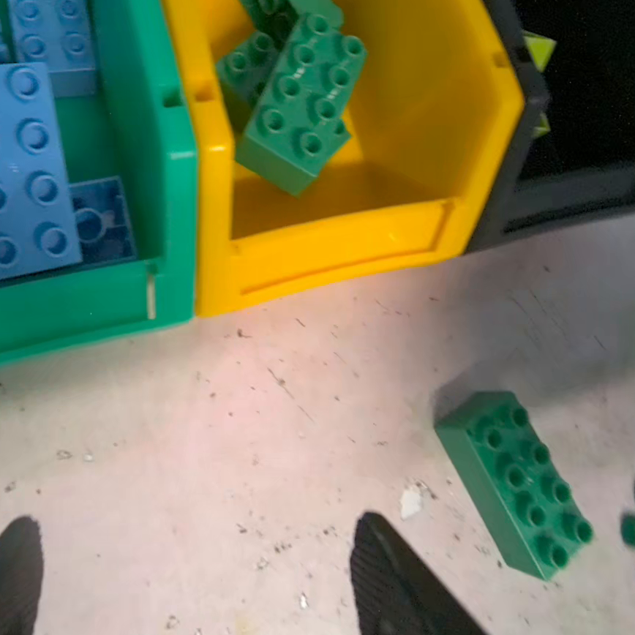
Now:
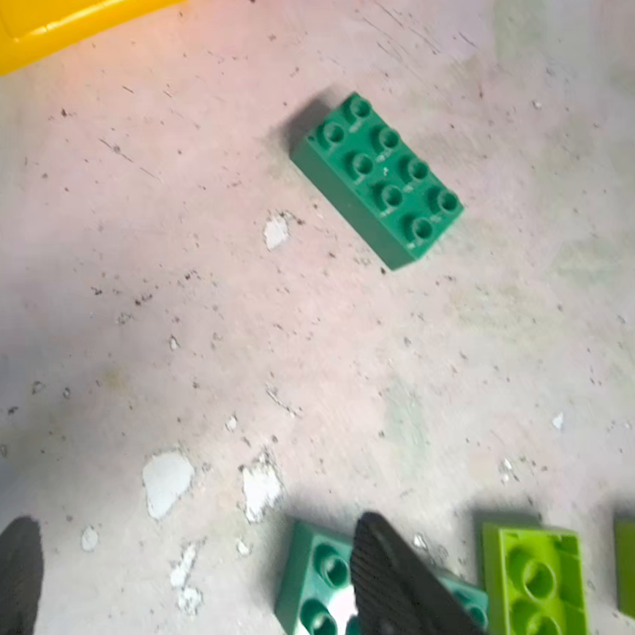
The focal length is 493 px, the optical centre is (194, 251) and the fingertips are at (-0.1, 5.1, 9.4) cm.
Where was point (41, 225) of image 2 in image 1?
[201, 446]
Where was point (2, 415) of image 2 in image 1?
out of view
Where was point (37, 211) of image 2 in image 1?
[200, 430]
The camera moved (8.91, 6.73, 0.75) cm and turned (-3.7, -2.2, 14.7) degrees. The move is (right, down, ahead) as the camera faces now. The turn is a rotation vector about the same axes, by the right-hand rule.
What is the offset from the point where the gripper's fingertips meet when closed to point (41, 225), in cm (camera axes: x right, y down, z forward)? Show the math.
In image 1: (201, 446)
Lens distortion: small
With the camera's turn undone = (201, 446) rotated by (3.7, 2.2, -14.7) degrees = (264, 401)
Disparity in x = 264 - 41 = 223 px
Pixels from centre = 264 - 194 = 70 px
Depth = (focal length × move right - pixels from centre × move ahead) / disparity = (493 × 8.91 - 70 × 0.75) / 223 = (4392.63 - 52.5) / 223 = 4340.13 / 223 = 19.5 cm
Right of the camera = (x - centre x) × depth / focal length = (41 - 194) × 19.5 / 493 = -6.1 cm
Down from the camera = (y - centre y) × depth / focal length = (225 - 251) × 19.5 / 493 = -1.0 cm
From the fingertips = (right, down, depth) - fingertips = (-6.1, -1.0, 19.5) - (-0.1, 5.1, 9.4) = (-6.0, -6.1, 10.1) cm
Between the fingers? no
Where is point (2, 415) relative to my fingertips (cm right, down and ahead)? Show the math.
In image 1: out of view, so can't triangulate
Depth ≈ 18.1 cm
Right of the camera ≈ -7.0 cm
Down from the camera ≈ 5.6 cm
From the fingertips = (right, down, depth) - fingertips = (-7.0, 5.6, 18.1) - (-0.1, 5.1, 9.4) = (-6.9, 0.5, 8.7) cm
Between the fingers? no
